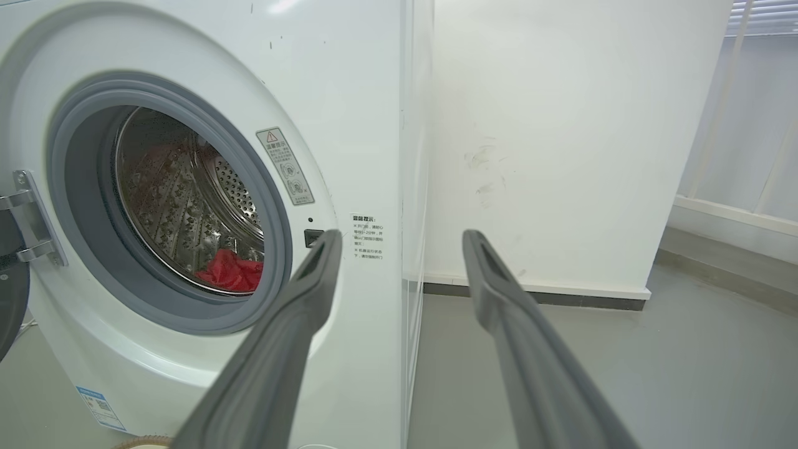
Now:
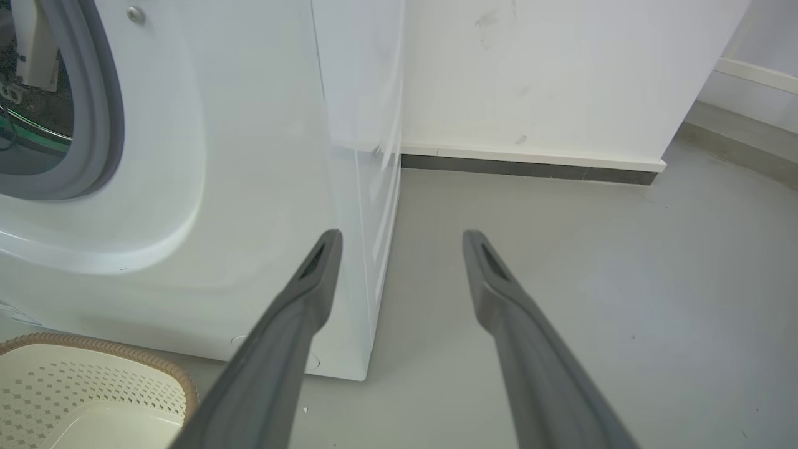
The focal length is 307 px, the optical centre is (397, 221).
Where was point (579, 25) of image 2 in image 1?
[554, 193]
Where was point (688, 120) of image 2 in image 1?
[666, 249]
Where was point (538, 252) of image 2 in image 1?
hidden
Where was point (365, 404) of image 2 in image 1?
out of view
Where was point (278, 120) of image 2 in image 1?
[378, 304]
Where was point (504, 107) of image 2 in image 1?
[505, 248]
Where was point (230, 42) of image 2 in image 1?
[364, 274]
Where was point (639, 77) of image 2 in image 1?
[608, 226]
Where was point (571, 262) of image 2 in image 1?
hidden
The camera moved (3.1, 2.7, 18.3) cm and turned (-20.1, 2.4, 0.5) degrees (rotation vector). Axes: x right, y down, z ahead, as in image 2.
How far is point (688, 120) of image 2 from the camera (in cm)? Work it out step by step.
In image 1: (666, 249)
Lens distortion: too large to triangulate
Depth ≈ 100.9 cm
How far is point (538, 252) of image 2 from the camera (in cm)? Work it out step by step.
In image 1: hidden, so can't triangulate
Depth ≈ 65.6 cm
